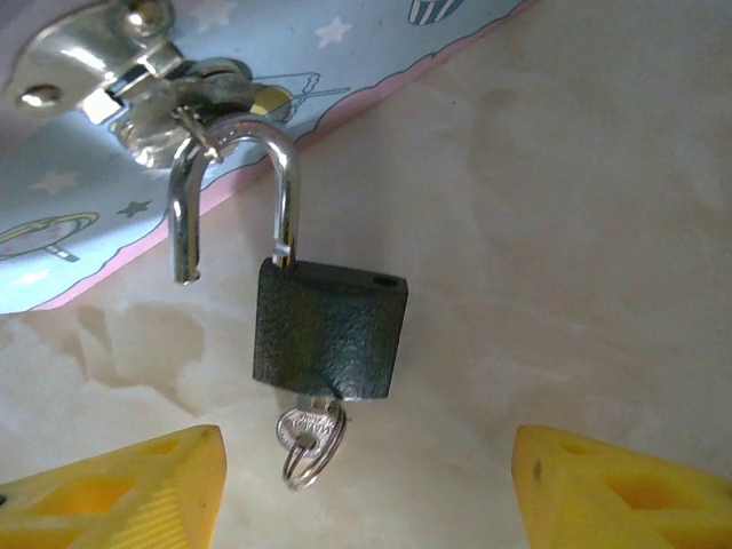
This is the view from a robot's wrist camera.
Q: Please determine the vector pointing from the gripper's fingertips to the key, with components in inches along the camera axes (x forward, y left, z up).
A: 0.5, 0.6, 0.0
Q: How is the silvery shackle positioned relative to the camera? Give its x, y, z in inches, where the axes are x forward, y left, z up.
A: 3.6, 0.7, 0.7
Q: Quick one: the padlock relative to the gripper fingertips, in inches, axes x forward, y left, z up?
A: 0.0, 0.3, 1.0
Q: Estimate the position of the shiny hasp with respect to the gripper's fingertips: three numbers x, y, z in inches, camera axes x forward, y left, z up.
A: -1.6, 1.3, 2.5
